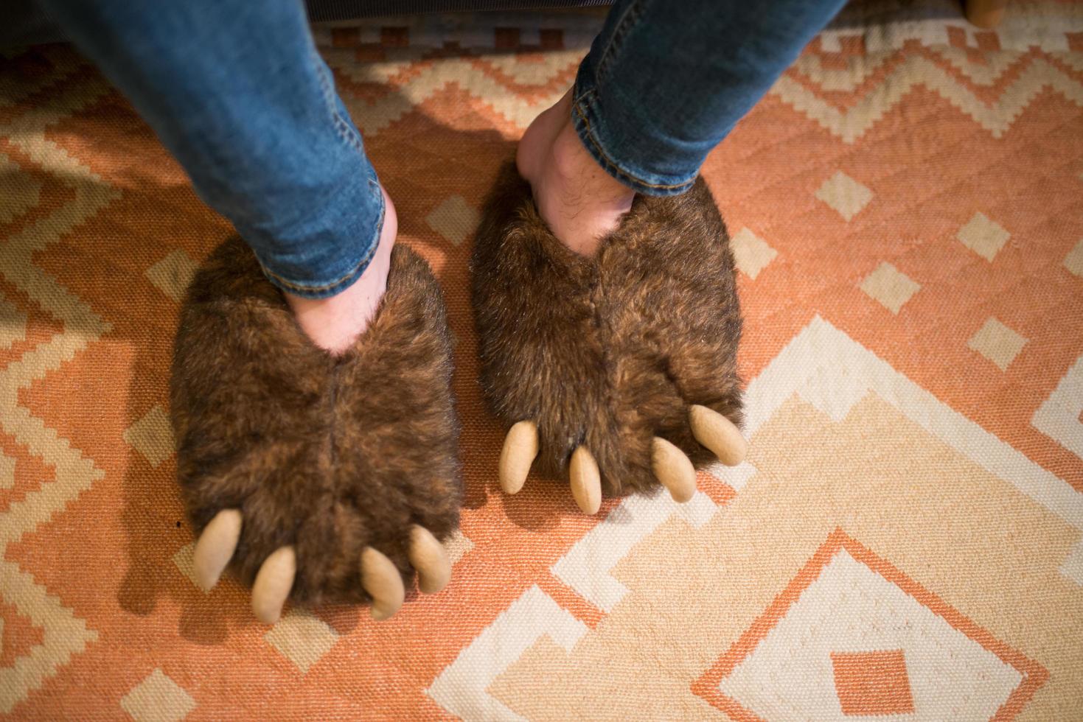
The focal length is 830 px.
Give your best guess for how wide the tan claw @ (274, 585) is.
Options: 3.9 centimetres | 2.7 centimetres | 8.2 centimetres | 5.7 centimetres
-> 2.7 centimetres
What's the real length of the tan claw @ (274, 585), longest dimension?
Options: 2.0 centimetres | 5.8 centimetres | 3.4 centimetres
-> 5.8 centimetres
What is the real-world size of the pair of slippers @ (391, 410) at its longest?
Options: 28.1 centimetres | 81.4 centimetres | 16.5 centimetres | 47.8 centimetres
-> 47.8 centimetres
